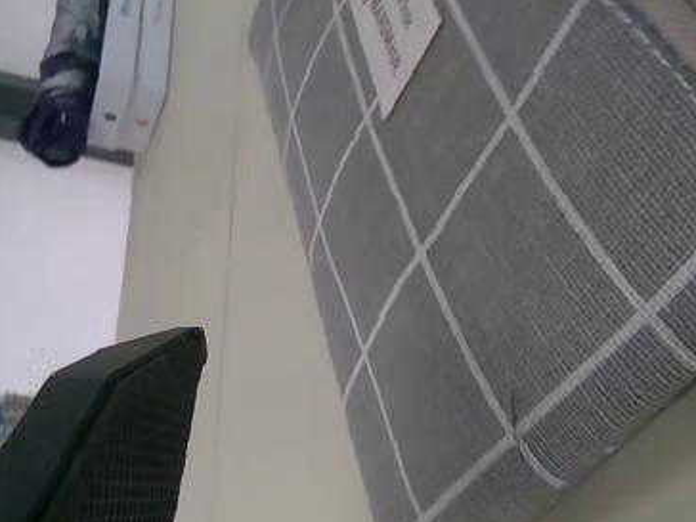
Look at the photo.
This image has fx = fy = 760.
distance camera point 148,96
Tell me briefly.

Point 148,96 is at a depth of 24.9 inches.

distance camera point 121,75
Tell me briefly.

Point 121,75 is at a depth of 24.5 inches.

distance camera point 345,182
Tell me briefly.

Point 345,182 is at a depth of 7.2 inches.

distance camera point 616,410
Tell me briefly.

Point 616,410 is at a depth of 4.0 inches.

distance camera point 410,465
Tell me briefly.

Point 410,465 is at a depth of 5.7 inches.

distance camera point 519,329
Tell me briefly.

Point 519,329 is at a depth of 4.6 inches.

